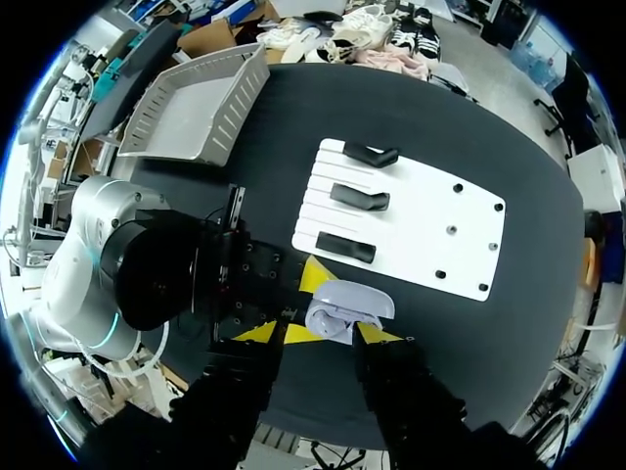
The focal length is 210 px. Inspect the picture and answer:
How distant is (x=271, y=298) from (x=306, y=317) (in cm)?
3.4

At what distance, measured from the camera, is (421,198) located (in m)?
0.24

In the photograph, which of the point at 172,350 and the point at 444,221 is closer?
the point at 444,221

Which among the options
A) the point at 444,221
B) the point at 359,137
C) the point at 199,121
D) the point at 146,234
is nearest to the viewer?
the point at 146,234

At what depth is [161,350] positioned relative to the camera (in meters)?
0.23

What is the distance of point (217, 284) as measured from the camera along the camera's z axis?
0.455ft

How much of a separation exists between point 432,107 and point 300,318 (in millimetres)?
358

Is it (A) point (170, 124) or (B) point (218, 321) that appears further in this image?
(A) point (170, 124)

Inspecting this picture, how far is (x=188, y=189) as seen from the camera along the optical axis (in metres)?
0.31

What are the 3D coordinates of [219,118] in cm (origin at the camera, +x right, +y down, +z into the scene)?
(-14.1, -18.3, 23.2)

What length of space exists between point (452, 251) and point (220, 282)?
0.27 m

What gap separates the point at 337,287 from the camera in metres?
0.11

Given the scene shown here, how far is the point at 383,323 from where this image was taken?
0.842 ft

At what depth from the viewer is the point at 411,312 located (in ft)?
0.82

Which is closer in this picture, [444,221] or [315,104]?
[444,221]

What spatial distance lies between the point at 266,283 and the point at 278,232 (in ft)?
0.49

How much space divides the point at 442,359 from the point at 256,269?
11.88 inches

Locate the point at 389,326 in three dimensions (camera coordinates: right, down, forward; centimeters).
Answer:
(9.9, 11.0, 25.5)

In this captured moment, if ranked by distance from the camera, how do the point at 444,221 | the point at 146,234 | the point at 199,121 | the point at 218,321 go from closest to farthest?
the point at 146,234 < the point at 218,321 < the point at 444,221 < the point at 199,121

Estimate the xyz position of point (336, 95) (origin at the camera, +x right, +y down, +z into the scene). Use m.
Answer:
(0.032, -0.244, 0.269)

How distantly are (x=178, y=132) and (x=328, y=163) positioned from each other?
354mm

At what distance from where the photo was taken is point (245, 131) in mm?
295

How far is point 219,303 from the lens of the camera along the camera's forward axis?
0.447 feet
